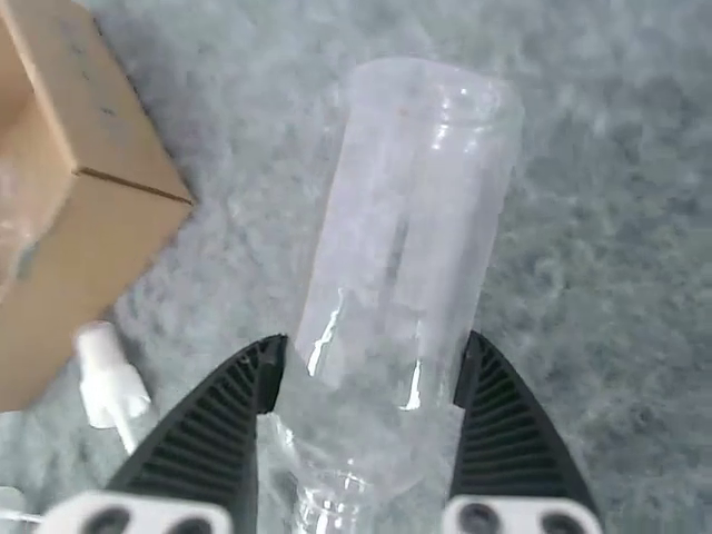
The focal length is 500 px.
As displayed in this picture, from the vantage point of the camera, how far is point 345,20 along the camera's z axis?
0.646 feet

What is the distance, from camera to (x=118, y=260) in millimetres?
212

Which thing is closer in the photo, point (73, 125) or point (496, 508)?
point (496, 508)

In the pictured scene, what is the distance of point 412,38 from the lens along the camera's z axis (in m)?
0.18

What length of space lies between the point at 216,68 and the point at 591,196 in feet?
0.57

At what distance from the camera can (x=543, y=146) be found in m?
0.15

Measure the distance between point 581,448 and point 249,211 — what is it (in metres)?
0.15

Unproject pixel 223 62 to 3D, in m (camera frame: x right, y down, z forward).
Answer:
(-0.065, -0.094, 0.230)

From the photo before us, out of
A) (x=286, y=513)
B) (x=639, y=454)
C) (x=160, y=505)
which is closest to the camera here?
(x=160, y=505)

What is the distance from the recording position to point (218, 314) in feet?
0.69

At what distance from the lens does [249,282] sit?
0.20 metres

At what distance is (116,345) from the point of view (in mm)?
230

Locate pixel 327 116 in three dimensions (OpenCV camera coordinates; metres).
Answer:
(-0.015, -0.059, 0.196)

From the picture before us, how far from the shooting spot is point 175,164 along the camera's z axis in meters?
0.24

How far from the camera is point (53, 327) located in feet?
0.73

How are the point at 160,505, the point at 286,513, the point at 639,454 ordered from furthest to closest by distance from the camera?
1. the point at 286,513
2. the point at 639,454
3. the point at 160,505

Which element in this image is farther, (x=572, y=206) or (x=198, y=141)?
(x=198, y=141)

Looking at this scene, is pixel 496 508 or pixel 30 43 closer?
pixel 496 508

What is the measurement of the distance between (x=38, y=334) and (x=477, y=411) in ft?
0.67

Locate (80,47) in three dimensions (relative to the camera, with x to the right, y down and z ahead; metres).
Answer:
(-0.141, -0.109, 0.247)

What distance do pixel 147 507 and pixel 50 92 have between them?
0.597 feet

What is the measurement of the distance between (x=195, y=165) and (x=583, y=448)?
7.55 inches
